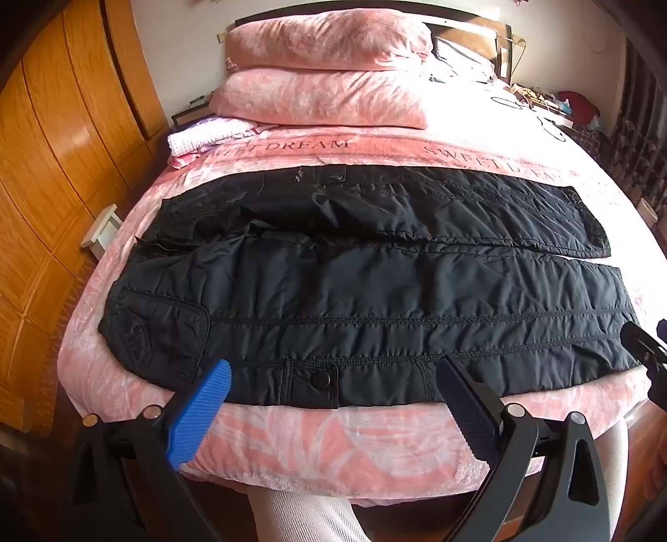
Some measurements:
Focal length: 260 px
Depth to the bed located at (x=316, y=450), please.
Answer:
approx. 0.205 m
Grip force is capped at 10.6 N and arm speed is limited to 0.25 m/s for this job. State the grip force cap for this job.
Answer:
The grip force is capped at 10.6 N.
Which lies at a shorter distance from the camera: the spot at pixel (x=216, y=135) or the snap button located at (x=324, y=380)?
Answer:
the snap button located at (x=324, y=380)
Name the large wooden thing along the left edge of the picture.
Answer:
A wardrobe or paneled cabinet
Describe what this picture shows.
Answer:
A dark padded garment lies spread out on a bed with pink bedding, with two gripper jaws in the foreground and a wooden wardrobe at the left.
Which lies at the greater depth: the spot at pixel (x=367, y=275) or the spot at pixel (x=318, y=82)?
Answer:
the spot at pixel (x=318, y=82)
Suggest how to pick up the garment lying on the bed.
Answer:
Pinch an edge and lift gently
When you look at this photo, can you tell me which of the two, the black padded pants located at (x=367, y=292) or the spot at pixel (x=369, y=467), is positioned farther away from the camera that took it?
Answer:
the black padded pants located at (x=367, y=292)
